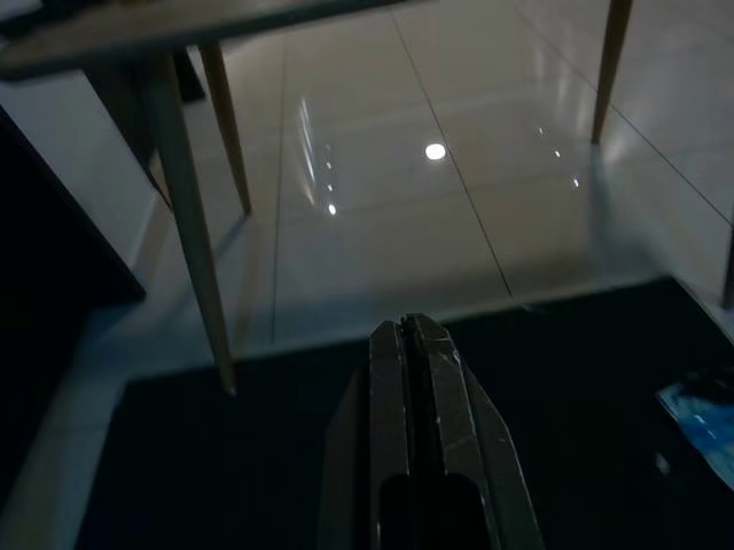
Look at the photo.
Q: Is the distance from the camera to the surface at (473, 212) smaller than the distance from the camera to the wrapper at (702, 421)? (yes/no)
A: no
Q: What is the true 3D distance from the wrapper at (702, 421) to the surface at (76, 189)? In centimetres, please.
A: Somewhere around 128.9 centimetres.
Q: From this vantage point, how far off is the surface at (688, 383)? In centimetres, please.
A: About 83.8 centimetres from the camera.
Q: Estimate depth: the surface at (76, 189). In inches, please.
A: 39.8 inches.
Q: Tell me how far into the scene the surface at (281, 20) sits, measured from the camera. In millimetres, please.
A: Somewhere near 486 millimetres.
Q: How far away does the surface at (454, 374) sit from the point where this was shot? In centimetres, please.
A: Maybe 7.9 centimetres.
